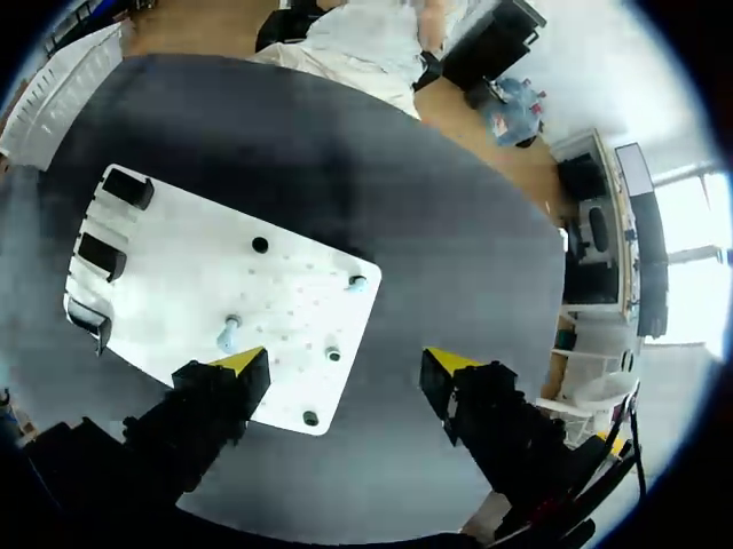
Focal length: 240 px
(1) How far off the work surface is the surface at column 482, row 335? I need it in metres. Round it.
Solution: 0.00m
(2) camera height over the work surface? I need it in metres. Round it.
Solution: 0.19m
